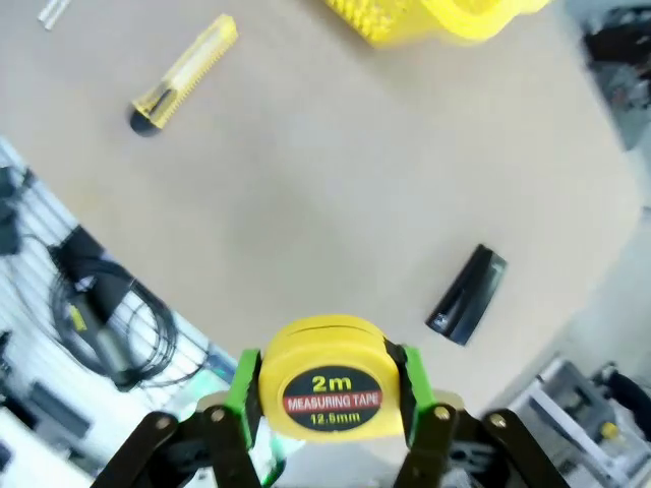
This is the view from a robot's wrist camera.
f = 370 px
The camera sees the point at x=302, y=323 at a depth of 0.136 meters.
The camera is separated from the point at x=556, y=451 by 1.863 meters.
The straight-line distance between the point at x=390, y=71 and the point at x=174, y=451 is 0.378 meters.
